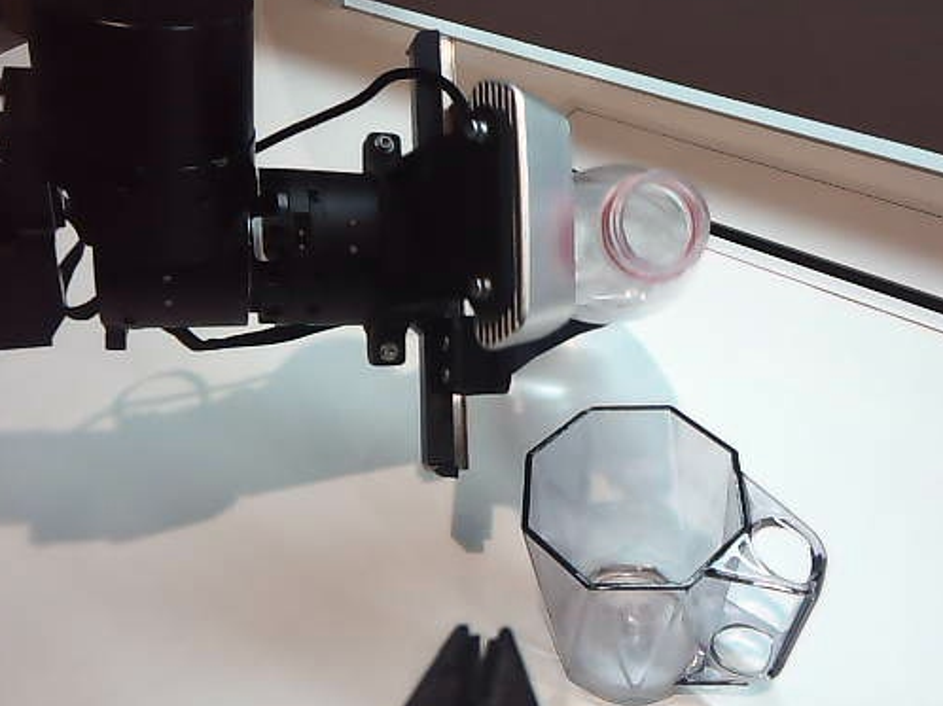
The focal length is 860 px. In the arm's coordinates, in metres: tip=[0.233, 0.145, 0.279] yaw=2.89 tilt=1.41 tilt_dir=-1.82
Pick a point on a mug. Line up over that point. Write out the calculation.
Mug: pixel (659, 498)
Where the gripper would land: below the image
Offset right in the image ≈ 0.042 m
Offset up in the image ≈ 0.174 m
Image right, in the arm's axes = (cos(yaw), sin(yaw)) = (cos(2.89), sin(2.89)) = (-0.969, 0.249)
Image up, in the arm's axes = (-sin(yaw), cos(yaw)) = (-0.249, -0.969)
Move = offset right × image right + offset up × image up = 0.042 × (-0.969, 0.249) + 0.174 × (-0.249, -0.969) = (-0.084, -0.158) m
New position = tip + move = (0.233, 0.145) + (-0.084, -0.158) = (0.149, -0.013) m
Length of the move = √((-0.084)² + (-0.158)²) = 0.179 m
Lined up already (within 0.02 m)? 0.179 ≥ 0.02, so no
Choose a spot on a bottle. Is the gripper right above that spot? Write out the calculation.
Bottle: pixel (642, 218)
Where the gripper would land: below the image
Offset right in the image ≈ 0.027 m
Offset up in the image ≈ 0.175 m
Image right, in the arm's axes = (cos(yaw), sin(yaw)) = (cos(2.89), sin(2.89)) = (-0.969, 0.249)
Image up, in the arm's axes = (-sin(yaw), cos(yaw)) = (-0.249, -0.969)
Move = offset right × image right + offset up × image up = 0.027 × (-0.969, 0.249) + 0.175 × (-0.249, -0.969) = (-0.070, -0.163) m
New position = tip + move = (0.233, 0.145) + (-0.070, -0.163) = (0.163, -0.018) m
Length of the move = √((-0.070)² + (-0.163)²) = 0.177 m
Lined up (within 0.02 m)? 0.177 ≥ 0.02, so no
